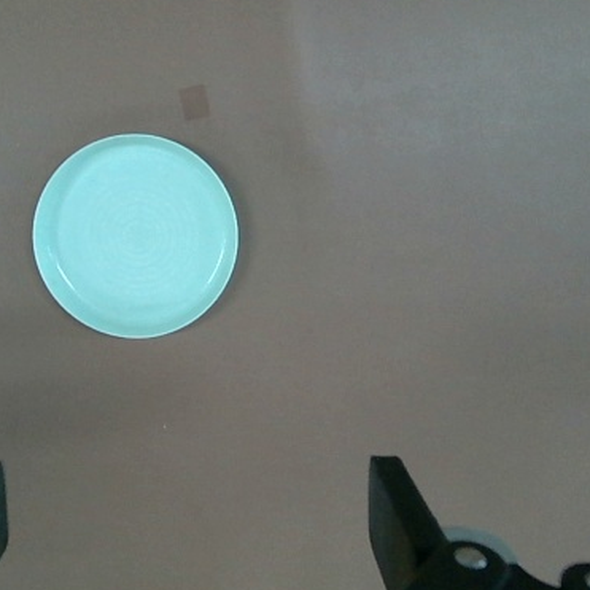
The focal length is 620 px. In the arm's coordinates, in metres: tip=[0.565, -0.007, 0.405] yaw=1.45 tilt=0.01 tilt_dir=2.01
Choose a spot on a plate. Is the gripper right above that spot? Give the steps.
Plate: pixel (134, 221)
Where the gripper would land: (216, 267)
Gap right in the image: about -0.075 m
Gap up in the image: about 0.044 m
Image right, in the arm's axes = (cos(yaw), sin(yaw)) = (cos(1.45), sin(1.45)) = (0.121, 0.993)
Image up, in the arm's axes = (-sin(yaw), cos(yaw)) = (-0.993, 0.121)
Move = gap right * image right + gap up * image up = -0.075 * (0.121, 0.993) + 0.044 * (-0.993, 0.121) = (-0.053, -0.069) m
Target = tip + move = (0.565, -0.007) + (-0.053, -0.069) = (0.512, -0.076) m
Distance to move = sqrt((-0.053)^2 + (-0.069)^2) = 0.087 m
Lined up (within 0.02 m)? 0.087 >= 0.02, so no
